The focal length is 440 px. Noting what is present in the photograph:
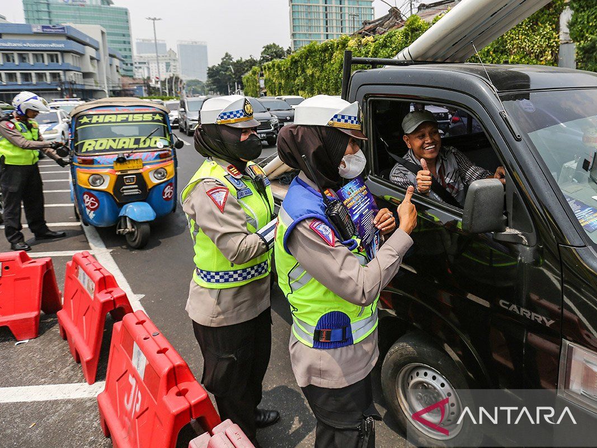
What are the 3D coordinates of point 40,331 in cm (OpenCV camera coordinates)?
(-242, 100, 415)

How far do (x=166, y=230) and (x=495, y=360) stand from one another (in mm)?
6085

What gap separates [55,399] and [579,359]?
3296mm

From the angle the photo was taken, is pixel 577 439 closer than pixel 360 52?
Yes

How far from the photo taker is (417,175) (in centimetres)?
232

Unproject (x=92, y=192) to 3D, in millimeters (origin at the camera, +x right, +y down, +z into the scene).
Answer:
(-2871, -432, 6149)

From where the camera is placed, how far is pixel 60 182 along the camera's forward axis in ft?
38.5

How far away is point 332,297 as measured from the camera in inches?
68.5

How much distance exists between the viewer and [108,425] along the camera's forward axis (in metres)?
2.59

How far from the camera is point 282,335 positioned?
401 centimetres

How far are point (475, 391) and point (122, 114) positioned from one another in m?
6.20

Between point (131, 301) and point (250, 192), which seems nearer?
point (250, 192)

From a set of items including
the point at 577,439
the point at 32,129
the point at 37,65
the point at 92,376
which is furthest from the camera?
the point at 37,65

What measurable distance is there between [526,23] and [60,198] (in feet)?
36.4

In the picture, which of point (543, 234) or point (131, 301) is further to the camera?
point (131, 301)

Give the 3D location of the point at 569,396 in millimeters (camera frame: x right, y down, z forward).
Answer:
(1070, 680, 1716)

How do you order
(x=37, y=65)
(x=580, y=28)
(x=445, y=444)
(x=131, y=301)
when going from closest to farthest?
(x=445, y=444), (x=131, y=301), (x=580, y=28), (x=37, y=65)

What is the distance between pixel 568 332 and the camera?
1.70 metres

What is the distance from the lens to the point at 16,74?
7862cm

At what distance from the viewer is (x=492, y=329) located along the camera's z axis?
2008mm

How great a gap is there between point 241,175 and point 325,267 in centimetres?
96

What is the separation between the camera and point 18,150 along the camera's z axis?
5.93m

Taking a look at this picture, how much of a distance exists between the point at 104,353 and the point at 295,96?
21.5m
